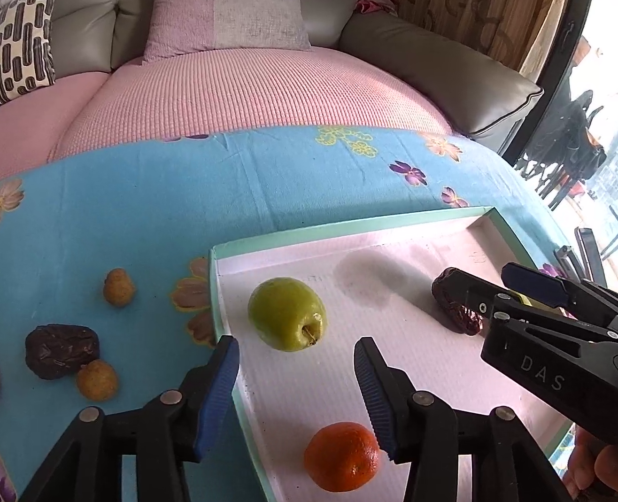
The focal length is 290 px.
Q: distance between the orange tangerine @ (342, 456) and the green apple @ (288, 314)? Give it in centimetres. 7.3 cm.
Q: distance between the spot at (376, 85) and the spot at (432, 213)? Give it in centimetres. 38.0 cm.
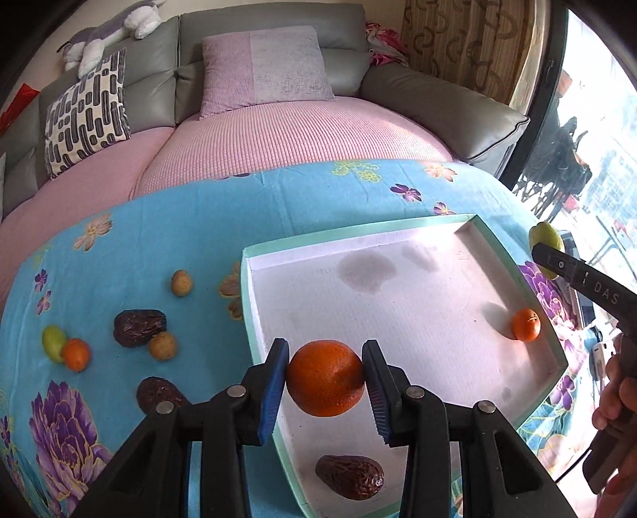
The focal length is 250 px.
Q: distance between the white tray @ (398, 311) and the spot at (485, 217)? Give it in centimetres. 24.9 cm.
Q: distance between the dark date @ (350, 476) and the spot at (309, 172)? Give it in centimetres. 35.7 cm.
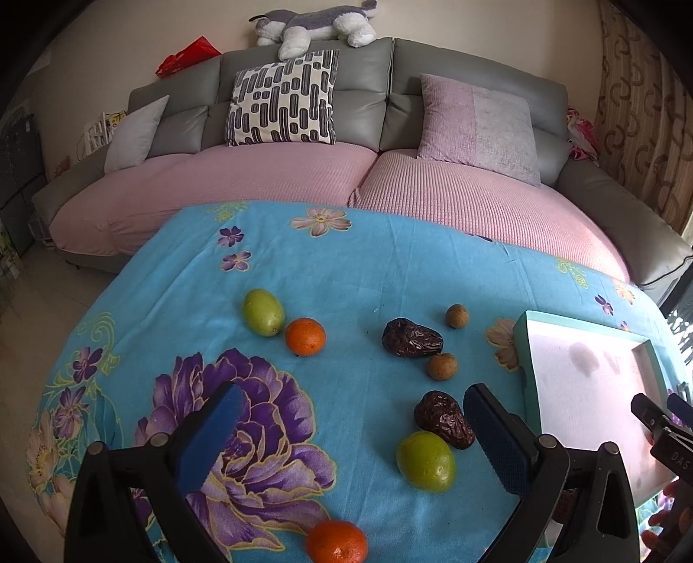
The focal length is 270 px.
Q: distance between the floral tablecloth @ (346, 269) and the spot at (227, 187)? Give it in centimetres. 39.1 cm.
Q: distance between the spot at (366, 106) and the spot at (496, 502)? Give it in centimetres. 104.8 cm.
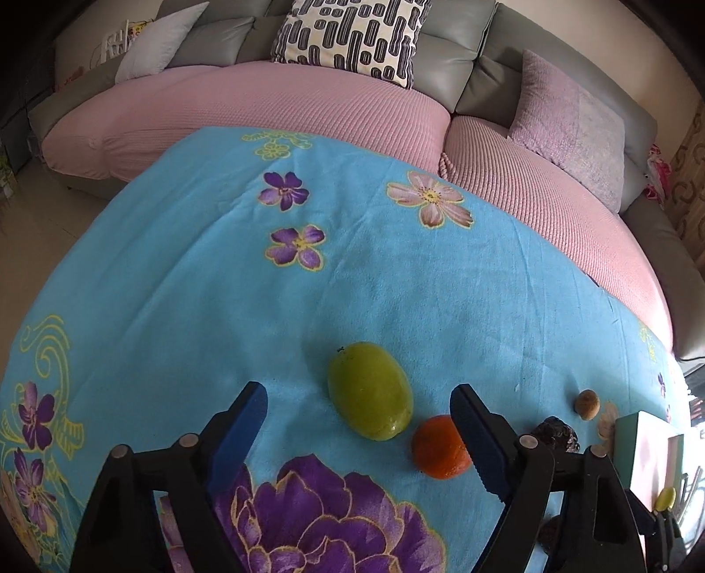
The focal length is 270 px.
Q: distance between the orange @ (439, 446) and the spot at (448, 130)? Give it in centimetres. 65.5 cm.
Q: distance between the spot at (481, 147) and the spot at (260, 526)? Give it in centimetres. 57.4 cm.
